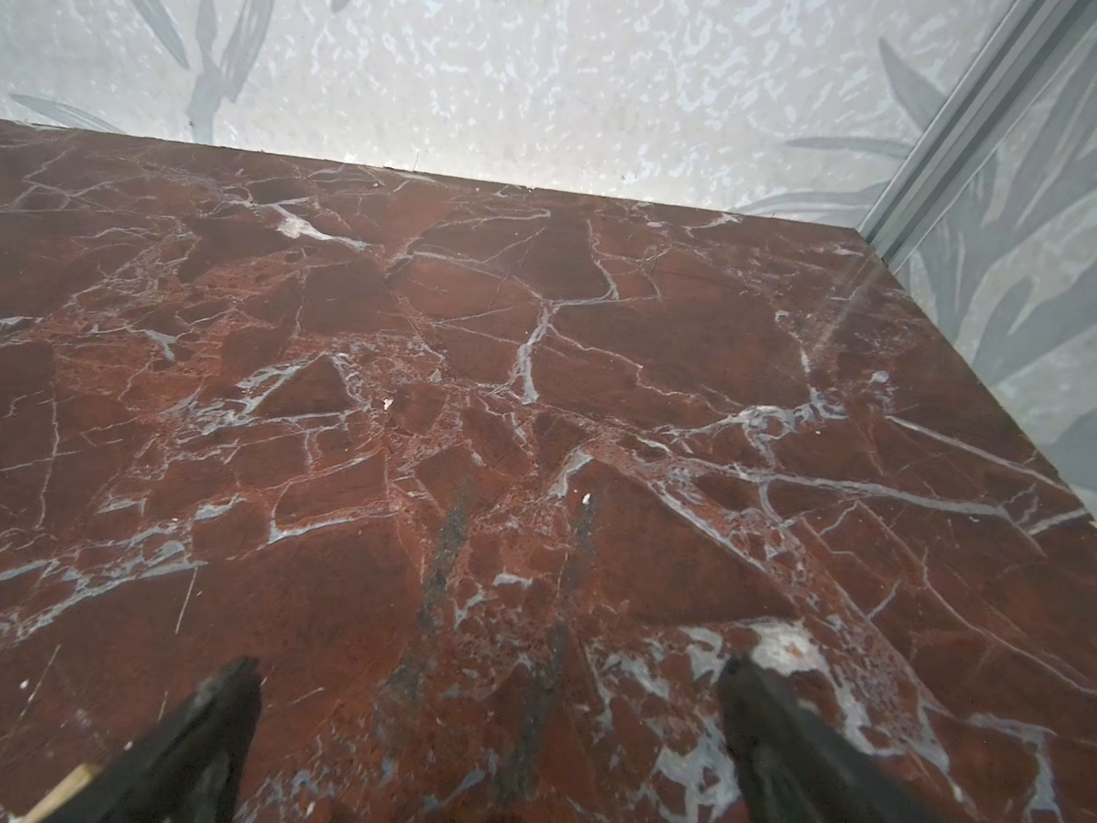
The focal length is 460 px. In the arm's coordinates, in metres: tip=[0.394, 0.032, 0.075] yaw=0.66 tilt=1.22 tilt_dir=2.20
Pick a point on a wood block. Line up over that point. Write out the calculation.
Wood block: pixel (60, 798)
Spot straight below the gripper: (462, 747)
Offset right in the picture ≈ -0.111 m
Offset up in the picture ≈ -0.013 m
Picture right, in the arm's axes = (cos(yaw), sin(yaw)) = (cos(0.66), sin(0.66)) = (0.790, 0.613)
Picture up, in the arm's axes = (-sin(yaw), cos(yaw)) = (-0.613, 0.790)
Move = offset right × picture right + offset up × picture up = -0.111 × (0.790, 0.613) + (-0.013) × (-0.613, 0.790) = (-0.080, -0.078) m
Target = tip + move = (0.394, 0.032) + (-0.080, -0.078) = (0.314, -0.046) m
Length of the move = √((-0.080)² + (-0.078)²) = 0.112 m
Lined up to begin with (within 0.02 m)? 0.112 ≥ 0.02, so no
